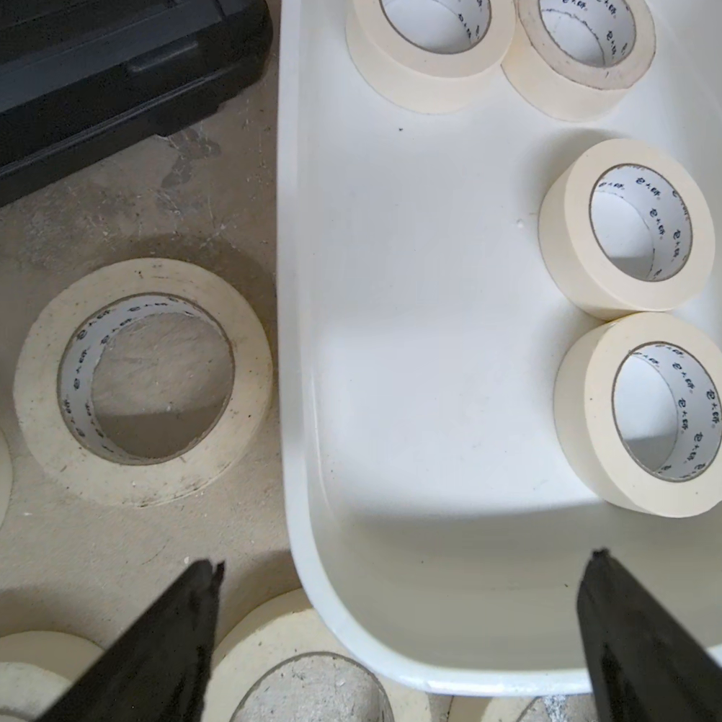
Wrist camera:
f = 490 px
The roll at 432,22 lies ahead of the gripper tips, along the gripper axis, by 35.9 centimetres.
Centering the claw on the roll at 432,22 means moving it 1.7 centimetres to the right and 10.6 centimetres up.
